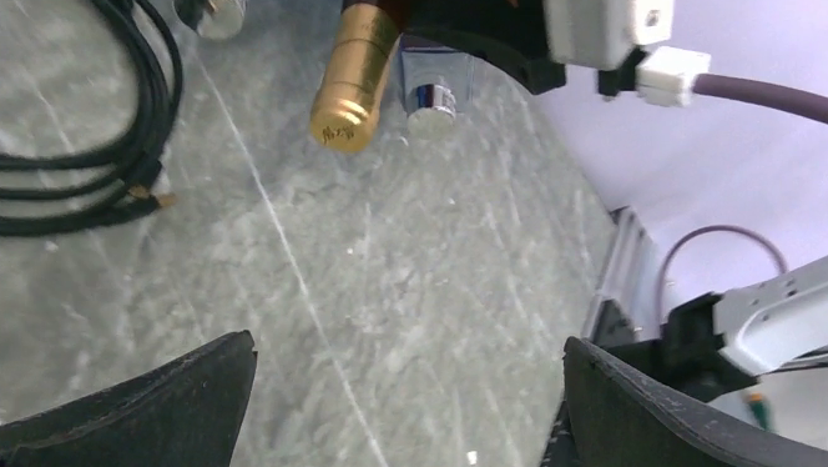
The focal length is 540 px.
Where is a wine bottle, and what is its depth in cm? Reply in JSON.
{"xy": [332, 125], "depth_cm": 22.9}
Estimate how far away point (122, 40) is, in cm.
30.4
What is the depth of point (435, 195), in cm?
47.0
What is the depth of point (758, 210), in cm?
69.2
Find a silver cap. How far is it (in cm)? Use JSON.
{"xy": [200, 13], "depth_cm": 27.0}
